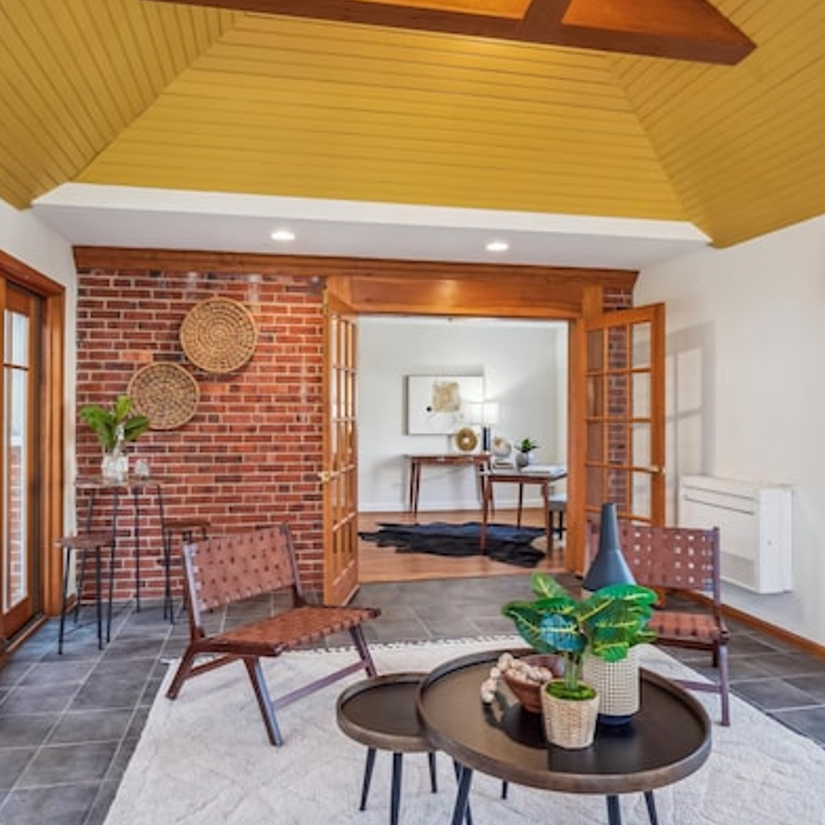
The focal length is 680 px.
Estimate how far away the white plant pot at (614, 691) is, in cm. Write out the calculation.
Opposite edges: (629, 649), (629, 720)
True size: about 19.1 cm
Size in the image = 720 - 649 = 71 px
Depth = focal length * true size / size in the image = 680 * 19.1 / 71 = 182.9 cm
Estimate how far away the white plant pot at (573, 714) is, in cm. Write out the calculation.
Opposite edges: (564, 681), (564, 750)
True size: about 17.1 cm
Size in the image = 750 - 681 = 69 px
Depth = focal length * true size / size in the image = 680 * 17.1 / 69 = 168.5 cm
